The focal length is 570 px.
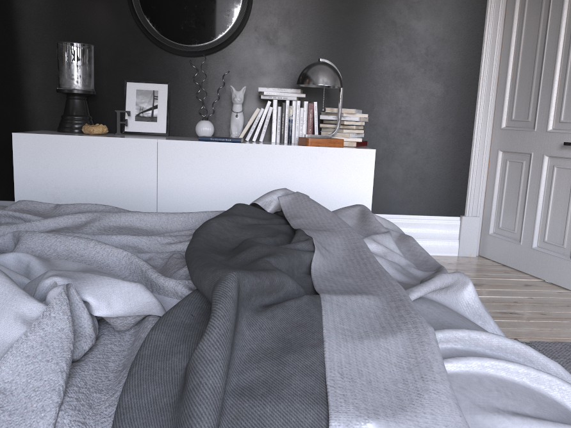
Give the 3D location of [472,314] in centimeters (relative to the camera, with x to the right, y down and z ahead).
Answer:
(51, 27, 153)

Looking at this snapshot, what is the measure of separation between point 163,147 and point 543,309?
8.60 feet

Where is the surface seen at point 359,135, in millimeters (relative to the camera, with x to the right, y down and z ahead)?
(551, -587, 4244)

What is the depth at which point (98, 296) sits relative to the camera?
42.1 inches

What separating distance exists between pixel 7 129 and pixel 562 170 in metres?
4.06

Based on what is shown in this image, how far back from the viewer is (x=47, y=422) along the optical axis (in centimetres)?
79

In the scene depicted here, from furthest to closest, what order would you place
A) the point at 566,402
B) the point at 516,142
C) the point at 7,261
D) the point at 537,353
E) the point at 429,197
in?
the point at 429,197
the point at 516,142
the point at 7,261
the point at 537,353
the point at 566,402

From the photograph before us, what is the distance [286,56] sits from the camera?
438 cm

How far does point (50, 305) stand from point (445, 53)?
414 centimetres

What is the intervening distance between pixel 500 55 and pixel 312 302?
4.06 metres

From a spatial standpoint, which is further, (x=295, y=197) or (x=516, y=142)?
(x=516, y=142)

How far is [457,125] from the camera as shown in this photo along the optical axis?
4.56 meters

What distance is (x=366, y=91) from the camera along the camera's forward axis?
4.47m

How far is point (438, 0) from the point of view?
4381 millimetres

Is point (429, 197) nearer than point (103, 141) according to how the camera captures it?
No

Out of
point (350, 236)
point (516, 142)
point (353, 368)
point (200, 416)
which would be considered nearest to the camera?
point (200, 416)

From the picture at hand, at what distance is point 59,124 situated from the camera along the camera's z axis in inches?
162

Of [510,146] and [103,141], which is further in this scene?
[510,146]

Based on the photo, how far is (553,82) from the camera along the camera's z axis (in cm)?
396

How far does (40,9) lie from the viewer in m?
4.21

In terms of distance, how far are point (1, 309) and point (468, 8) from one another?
4328 millimetres

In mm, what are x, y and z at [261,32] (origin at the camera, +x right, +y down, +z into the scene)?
(-180, -1376, 4343)

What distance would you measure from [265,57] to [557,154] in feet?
7.36
